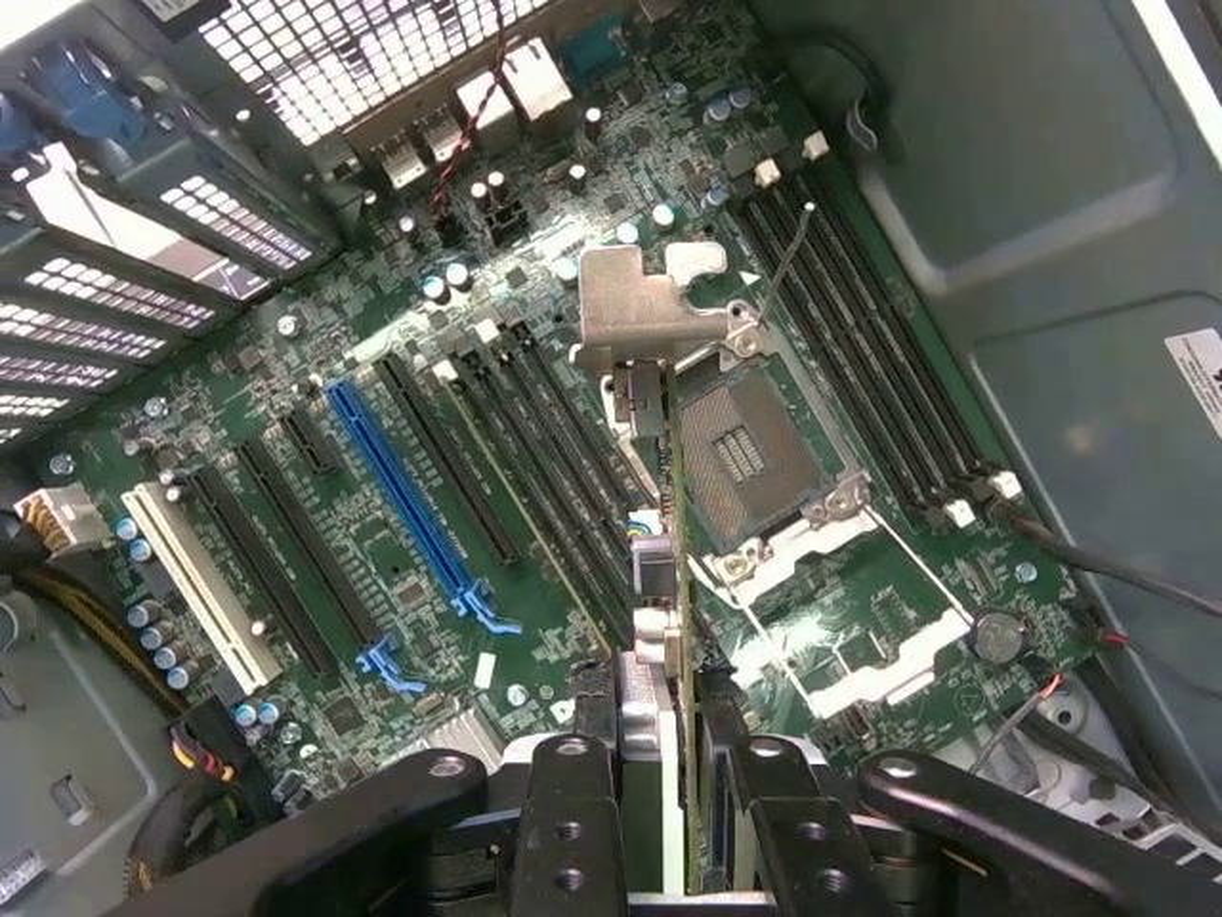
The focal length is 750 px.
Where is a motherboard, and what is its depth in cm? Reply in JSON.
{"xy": [384, 501], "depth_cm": 28.5}
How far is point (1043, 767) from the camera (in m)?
0.315
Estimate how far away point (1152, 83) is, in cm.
15.1
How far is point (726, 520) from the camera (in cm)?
28.6
